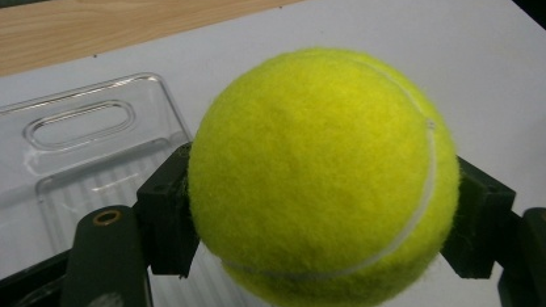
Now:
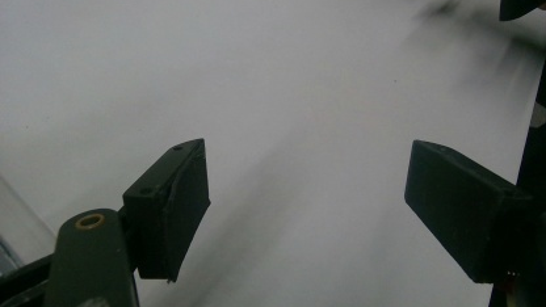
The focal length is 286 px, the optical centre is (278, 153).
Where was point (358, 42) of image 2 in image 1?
hidden
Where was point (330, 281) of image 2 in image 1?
out of view
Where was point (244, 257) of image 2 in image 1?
out of view
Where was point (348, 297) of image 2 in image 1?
out of view
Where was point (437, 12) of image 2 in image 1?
out of view
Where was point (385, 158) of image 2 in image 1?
out of view
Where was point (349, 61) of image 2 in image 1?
hidden
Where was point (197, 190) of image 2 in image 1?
on the gripper
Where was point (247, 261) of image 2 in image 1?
out of view
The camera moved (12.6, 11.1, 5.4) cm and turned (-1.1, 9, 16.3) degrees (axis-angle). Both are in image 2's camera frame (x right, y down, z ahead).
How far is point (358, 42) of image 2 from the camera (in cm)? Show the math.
Same point in image 1: hidden, so can't triangulate
Depth by eye ~ 24.5 cm
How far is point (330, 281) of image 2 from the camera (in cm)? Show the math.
Same point in image 1: out of view, so can't triangulate
Depth by eye ~ 14.3 cm
